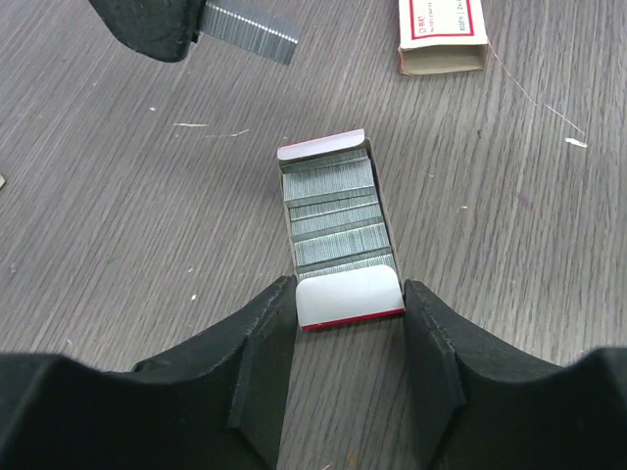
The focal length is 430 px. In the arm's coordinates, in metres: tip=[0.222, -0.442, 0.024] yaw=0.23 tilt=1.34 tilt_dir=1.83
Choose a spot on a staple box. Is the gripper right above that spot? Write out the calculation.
Staple box: at (445, 44)
Going straight down, the gripper lands at: (350, 288)
Gap right in the image ≈ 0.042 m
Gap up in the image ≈ 0.102 m
Image right, in the arm's axes = (cos(yaw), sin(yaw)) = (cos(0.23), sin(0.23)) = (0.974, 0.228)
Image up, in the arm's axes = (-sin(yaw), cos(yaw)) = (-0.228, 0.974)
Move = gap right × image right + gap up × image up = 0.042 × (0.974, 0.228) + 0.102 × (-0.228, 0.974) = (0.018, 0.109) m
Goal = tip + move = (0.222, -0.442) + (0.018, 0.109) = (0.240, -0.333) m
Distance to move = √(0.018² + 0.109²) = 0.110 m
Lined up (within 0.02 m)? 0.110 ≥ 0.02, so no
